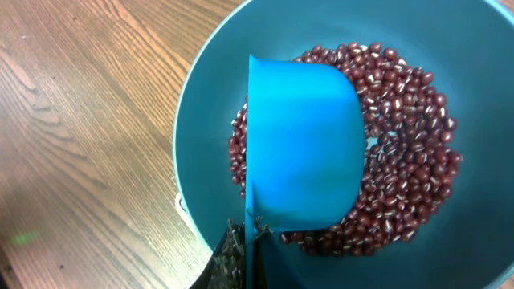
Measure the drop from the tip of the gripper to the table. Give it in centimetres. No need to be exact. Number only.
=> 13
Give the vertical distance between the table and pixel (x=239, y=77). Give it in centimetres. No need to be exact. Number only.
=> 7
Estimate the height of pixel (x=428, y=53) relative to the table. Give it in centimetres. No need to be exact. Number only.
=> 6
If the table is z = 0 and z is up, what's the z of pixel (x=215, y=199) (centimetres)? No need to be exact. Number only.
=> 8
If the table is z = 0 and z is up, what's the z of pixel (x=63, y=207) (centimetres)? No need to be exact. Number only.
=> 0
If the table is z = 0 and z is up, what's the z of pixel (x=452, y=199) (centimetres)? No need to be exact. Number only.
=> 6
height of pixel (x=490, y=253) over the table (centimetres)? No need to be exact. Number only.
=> 9
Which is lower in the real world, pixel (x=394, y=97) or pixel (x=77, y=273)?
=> pixel (x=77, y=273)
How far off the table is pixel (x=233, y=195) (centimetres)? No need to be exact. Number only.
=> 6
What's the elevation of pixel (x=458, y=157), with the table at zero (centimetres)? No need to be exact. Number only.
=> 5
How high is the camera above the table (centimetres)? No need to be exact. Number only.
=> 23
